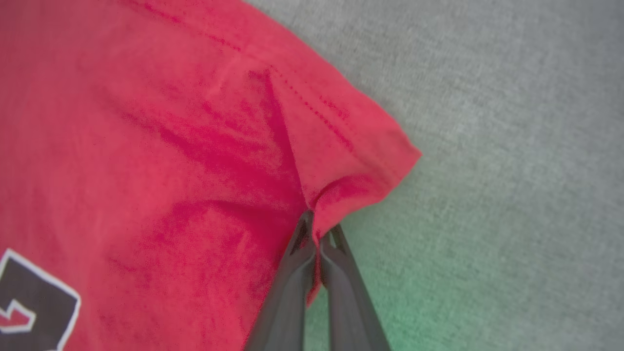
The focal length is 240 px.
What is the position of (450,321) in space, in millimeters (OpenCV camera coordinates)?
(66, 70, 112)

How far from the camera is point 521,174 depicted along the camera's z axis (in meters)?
0.114

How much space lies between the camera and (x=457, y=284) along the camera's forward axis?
11.2cm

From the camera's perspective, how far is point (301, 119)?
0.340 feet

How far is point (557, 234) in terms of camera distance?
11.4cm

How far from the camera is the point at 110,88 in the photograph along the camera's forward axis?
11.1 centimetres

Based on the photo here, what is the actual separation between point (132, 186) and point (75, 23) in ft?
0.292

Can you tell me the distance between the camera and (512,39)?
11.7 cm

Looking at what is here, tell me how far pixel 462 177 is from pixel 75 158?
0.606 ft

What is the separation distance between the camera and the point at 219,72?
0.358 ft

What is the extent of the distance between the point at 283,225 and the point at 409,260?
61 millimetres

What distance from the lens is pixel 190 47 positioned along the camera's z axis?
11.1cm

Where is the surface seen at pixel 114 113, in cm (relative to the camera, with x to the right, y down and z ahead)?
(-9.4, -2.9, 11.1)

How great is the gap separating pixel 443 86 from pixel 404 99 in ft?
0.068

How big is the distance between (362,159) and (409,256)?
51 mm

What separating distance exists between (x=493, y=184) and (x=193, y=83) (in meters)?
0.149

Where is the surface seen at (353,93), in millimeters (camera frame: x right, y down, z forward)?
(18, -36, 104)

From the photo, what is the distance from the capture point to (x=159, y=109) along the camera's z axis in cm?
11.0
